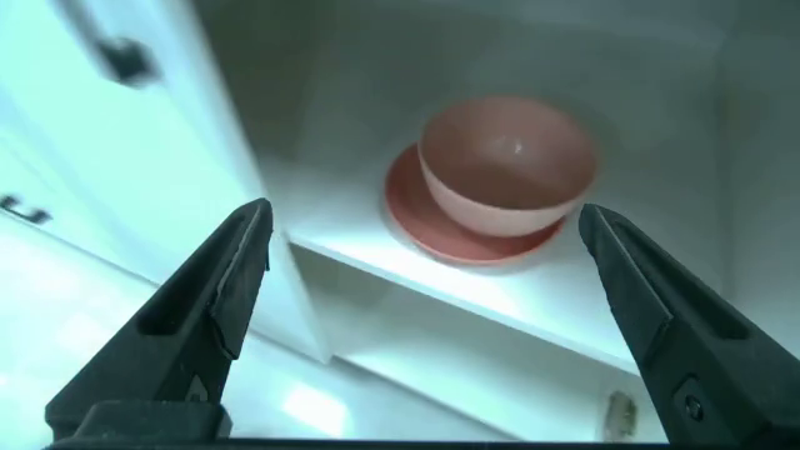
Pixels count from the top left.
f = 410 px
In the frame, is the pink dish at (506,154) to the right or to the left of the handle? right
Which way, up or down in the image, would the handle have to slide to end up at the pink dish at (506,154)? down
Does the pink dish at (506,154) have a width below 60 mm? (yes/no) no
